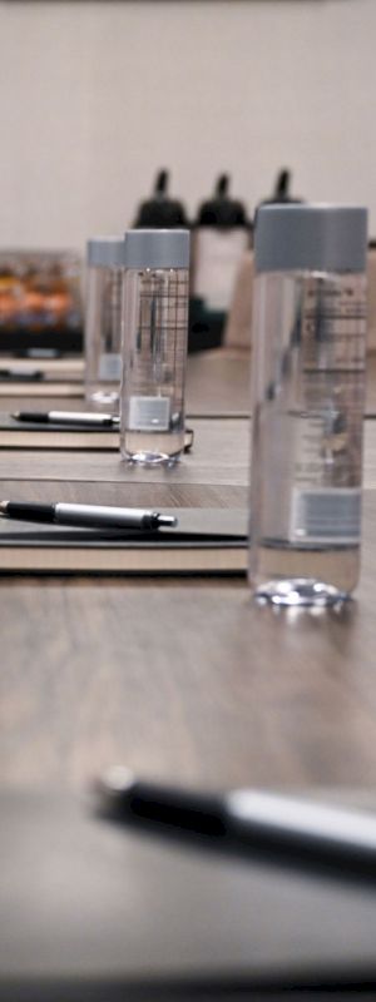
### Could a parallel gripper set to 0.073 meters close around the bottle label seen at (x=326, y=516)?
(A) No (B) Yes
B

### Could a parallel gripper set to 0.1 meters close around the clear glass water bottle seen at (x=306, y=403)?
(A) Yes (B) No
A

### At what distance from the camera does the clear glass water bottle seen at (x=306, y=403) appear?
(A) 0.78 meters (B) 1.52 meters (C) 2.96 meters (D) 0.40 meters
B

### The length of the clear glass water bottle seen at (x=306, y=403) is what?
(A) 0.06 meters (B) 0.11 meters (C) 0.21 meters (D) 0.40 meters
C

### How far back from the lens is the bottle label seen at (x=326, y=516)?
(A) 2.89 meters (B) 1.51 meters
B

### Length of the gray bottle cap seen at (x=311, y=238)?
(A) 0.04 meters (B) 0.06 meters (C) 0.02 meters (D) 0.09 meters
B

